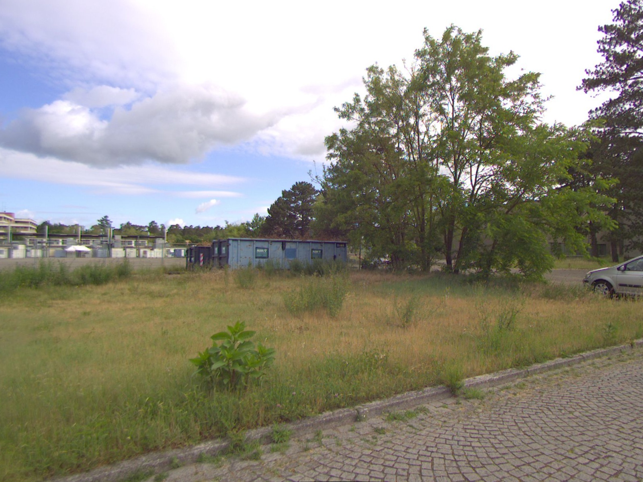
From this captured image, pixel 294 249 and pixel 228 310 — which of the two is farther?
pixel 294 249

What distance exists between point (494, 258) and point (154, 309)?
13.5 metres

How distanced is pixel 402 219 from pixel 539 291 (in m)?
7.11

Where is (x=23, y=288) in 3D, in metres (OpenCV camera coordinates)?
(-9.14, 1.42, 12.72)

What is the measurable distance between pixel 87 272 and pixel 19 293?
7.55 ft

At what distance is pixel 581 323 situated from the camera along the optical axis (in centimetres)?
712

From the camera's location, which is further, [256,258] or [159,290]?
[256,258]

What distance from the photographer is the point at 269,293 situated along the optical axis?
36.0 feet

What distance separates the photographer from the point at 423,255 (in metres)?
16.1

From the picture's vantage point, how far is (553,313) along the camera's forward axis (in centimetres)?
888

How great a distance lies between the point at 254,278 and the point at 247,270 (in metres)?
1.48

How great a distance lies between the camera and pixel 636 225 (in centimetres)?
4634

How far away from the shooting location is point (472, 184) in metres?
15.9

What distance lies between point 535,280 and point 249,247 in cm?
1205

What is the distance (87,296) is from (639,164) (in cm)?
3509

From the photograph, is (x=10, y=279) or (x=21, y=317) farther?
(x=10, y=279)

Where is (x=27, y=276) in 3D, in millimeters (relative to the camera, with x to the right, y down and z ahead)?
(-9517, 1100, 13424)

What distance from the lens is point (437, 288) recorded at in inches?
475

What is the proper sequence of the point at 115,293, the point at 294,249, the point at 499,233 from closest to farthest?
1. the point at 115,293
2. the point at 499,233
3. the point at 294,249

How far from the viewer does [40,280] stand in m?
11.7

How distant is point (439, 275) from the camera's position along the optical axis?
14.1 m

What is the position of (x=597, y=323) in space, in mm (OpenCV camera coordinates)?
(5192, 1502, 7149)

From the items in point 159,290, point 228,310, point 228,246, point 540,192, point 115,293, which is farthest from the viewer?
point 228,246
